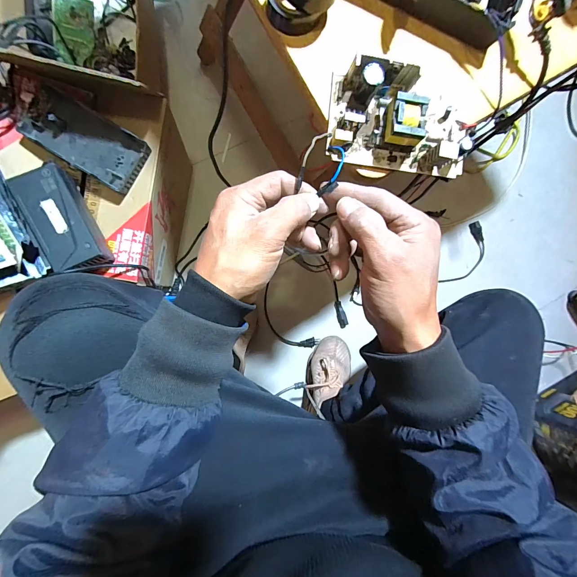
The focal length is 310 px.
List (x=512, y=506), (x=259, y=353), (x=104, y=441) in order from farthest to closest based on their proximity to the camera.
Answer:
(x=259, y=353) → (x=512, y=506) → (x=104, y=441)

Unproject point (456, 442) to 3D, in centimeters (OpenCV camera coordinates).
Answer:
(13.0, 12.0, 23.7)

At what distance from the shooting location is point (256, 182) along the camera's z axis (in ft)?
0.81

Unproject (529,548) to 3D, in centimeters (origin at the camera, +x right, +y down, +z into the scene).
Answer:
(18.0, 19.4, 22.8)

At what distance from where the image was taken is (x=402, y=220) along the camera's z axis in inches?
9.49

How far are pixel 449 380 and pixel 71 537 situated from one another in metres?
0.29

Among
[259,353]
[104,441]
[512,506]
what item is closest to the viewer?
[104,441]

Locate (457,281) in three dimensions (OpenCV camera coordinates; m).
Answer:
(0.482, -0.019, 0.871)

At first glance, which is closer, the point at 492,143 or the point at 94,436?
the point at 94,436

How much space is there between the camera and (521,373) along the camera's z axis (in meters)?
0.42

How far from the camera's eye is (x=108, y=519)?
210 millimetres

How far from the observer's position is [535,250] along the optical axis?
0.89 m

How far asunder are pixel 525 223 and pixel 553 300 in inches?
9.91

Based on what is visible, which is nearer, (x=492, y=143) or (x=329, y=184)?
(x=329, y=184)

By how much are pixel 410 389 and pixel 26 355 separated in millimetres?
311

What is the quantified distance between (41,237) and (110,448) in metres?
0.37

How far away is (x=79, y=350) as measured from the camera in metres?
0.25

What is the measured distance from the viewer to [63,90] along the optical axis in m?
0.46

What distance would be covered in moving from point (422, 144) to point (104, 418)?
33.2cm

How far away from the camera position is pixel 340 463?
349 mm

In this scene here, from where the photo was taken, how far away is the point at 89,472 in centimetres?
21.1

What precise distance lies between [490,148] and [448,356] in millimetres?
900
